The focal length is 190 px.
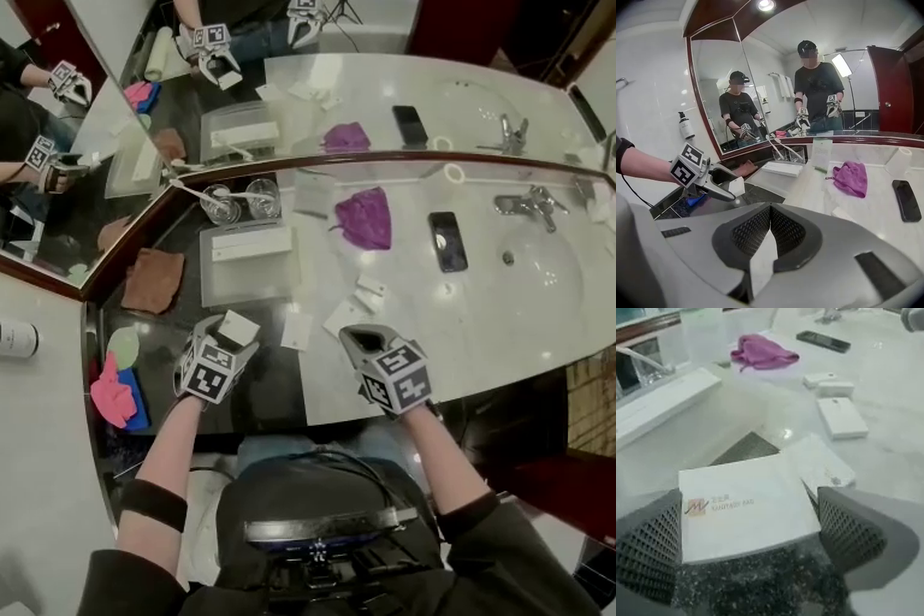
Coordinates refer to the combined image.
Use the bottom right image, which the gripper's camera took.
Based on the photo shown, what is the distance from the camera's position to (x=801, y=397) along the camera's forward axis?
1.097ft

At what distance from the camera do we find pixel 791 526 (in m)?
0.101

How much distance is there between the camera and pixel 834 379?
14.01 inches

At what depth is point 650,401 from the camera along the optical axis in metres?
0.221

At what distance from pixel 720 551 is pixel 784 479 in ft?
0.161

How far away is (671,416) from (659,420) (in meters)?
0.016

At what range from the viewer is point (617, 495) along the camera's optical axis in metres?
0.164

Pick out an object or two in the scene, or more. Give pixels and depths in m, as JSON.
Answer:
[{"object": "packet", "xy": [742, 504], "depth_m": 0.100}]

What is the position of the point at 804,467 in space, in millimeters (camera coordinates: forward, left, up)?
(237, -42, -8)

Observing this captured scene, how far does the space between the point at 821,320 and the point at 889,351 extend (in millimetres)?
361

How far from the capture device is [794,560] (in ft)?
0.626

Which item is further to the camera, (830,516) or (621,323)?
(621,323)

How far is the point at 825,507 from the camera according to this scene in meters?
0.099

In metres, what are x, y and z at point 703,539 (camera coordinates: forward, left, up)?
(0.091, 0.031, -0.039)

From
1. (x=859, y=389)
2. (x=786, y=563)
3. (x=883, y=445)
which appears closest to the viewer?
(x=786, y=563)

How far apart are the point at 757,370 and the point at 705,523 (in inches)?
14.51

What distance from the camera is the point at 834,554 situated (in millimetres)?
97

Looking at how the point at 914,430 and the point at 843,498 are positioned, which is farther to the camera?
the point at 914,430
